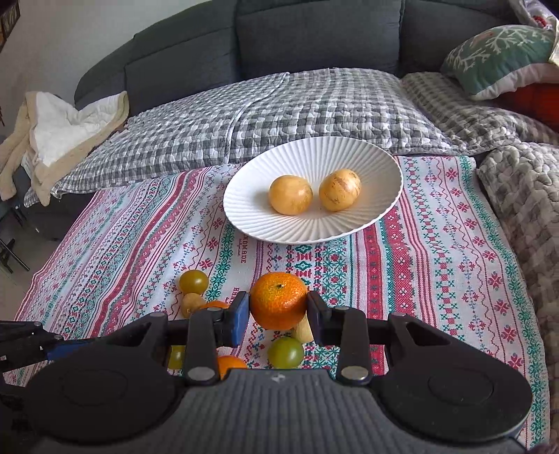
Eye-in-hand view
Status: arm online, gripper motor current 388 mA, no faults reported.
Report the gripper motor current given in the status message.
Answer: 388 mA
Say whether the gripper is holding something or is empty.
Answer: The gripper is holding a round orange object between its fingers.
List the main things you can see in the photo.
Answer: Bowl, round fruits, patterned cloth, sofa, cushion, gripper
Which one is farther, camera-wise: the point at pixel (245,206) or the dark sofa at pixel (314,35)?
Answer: The dark sofa
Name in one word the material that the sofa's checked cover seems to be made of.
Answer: Fabric
